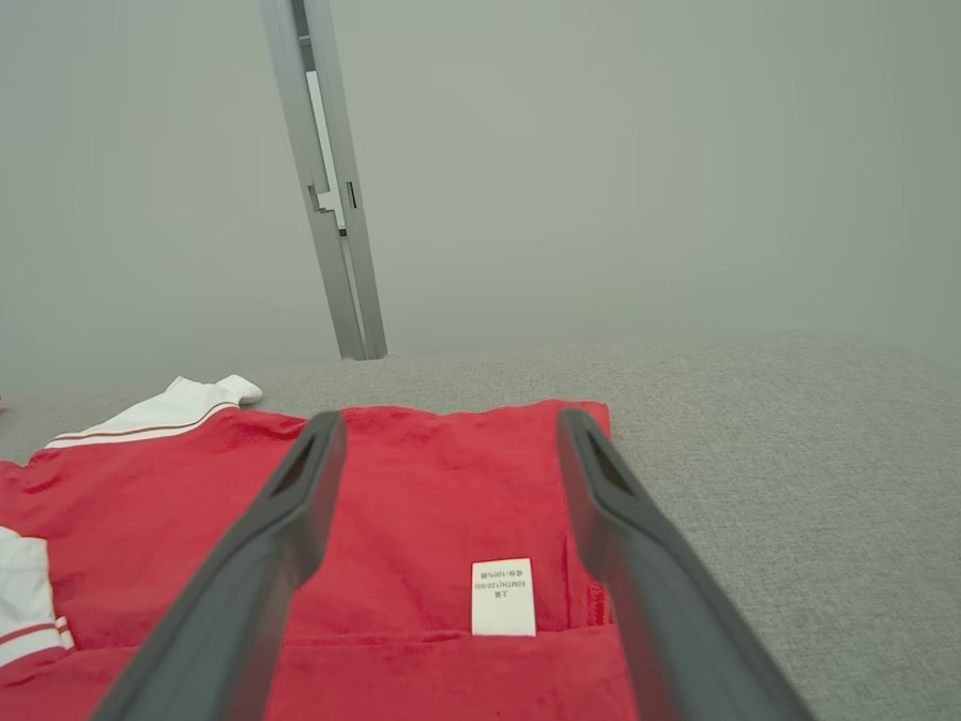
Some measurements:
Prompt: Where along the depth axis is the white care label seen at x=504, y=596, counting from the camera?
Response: About 22.2 cm

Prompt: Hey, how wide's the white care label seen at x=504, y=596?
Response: About 2.5 cm

